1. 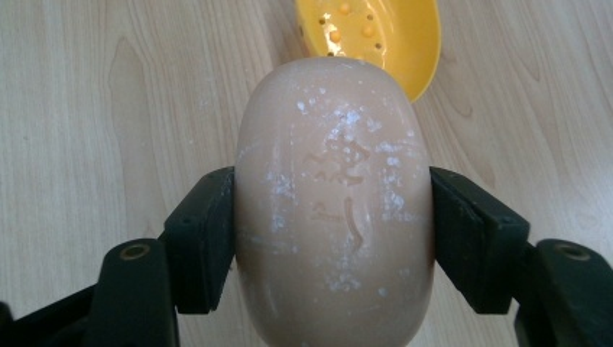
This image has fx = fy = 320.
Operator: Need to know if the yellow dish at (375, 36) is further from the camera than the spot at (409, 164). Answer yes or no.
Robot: yes
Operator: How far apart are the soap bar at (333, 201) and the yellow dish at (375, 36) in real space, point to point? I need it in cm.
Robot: 14.5 centimeters
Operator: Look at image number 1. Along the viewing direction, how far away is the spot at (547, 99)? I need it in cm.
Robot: 22.7 centimeters
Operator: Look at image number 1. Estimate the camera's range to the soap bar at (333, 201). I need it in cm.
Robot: 7.5 centimeters
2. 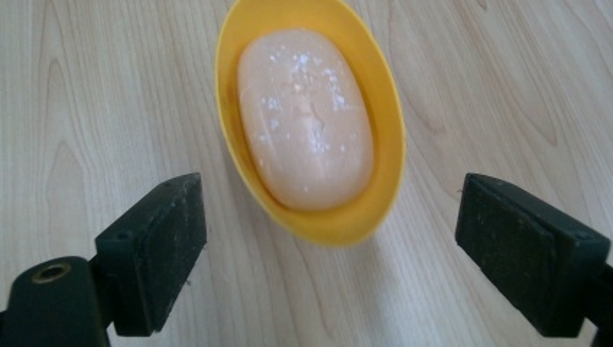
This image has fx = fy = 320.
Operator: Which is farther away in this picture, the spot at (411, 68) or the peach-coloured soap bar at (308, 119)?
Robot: the spot at (411, 68)
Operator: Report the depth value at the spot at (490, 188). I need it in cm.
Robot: 8.2 centimeters
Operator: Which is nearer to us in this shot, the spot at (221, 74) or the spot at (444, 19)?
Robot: the spot at (221, 74)
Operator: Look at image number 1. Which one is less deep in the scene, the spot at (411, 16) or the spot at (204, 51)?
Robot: the spot at (411, 16)
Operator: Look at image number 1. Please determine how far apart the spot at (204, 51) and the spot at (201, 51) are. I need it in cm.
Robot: 0.2 centimeters
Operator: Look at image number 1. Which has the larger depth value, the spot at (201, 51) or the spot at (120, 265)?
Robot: the spot at (201, 51)
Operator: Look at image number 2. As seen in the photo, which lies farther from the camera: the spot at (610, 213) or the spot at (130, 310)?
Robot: the spot at (610, 213)
